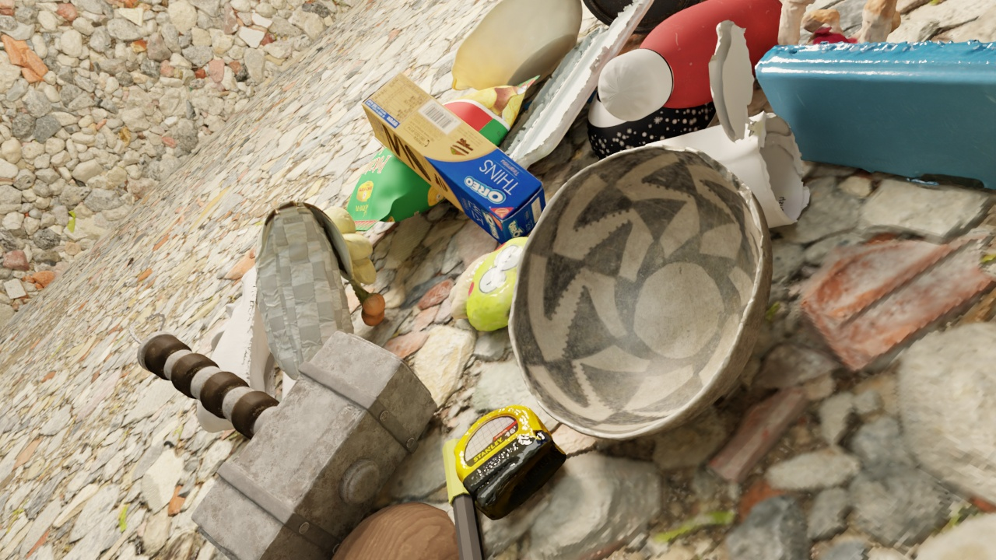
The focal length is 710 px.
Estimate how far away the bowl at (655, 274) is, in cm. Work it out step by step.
Edges: (638, 147), (638, 436)
Physical span across the line of sight ≈ 17.8 cm
Span in pixels = 436 − 147 = 289 px
Depth = focal length × physical span ÷ span in pixels = 710 × 17.8 ÷ 289 = 43.7 cm
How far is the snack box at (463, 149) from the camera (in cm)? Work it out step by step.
Edges: (373, 92), (535, 224)
Physical span across the line of sight ≈ 20.3 cm
Span in pixels = √((535 − 373)² + (224 − 92)²) = 209 px
Depth = focal length × physical span ÷ span in pixels = 710 × 20.3 ÷ 209 = 69.0 cm
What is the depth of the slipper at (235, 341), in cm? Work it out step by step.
Edges: (255, 266), (204, 430)
Physical span across the line of sight ≈ 19.1 cm
Span in pixels = √((255 − 204)² + (430 − 266)²) = 172 px
Depth = focal length × physical span ÷ span in pixels = 710 × 19.1 ÷ 172 = 78.8 cm
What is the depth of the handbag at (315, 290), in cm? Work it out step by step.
Edges: (295, 202), (295, 379)
Physical span across the line of sight ≈ 17.5 cm
Span in pixels = 379 − 202 = 177 px
Depth = focal length × physical span ÷ span in pixels = 710 × 17.5 ÷ 177 = 70.2 cm
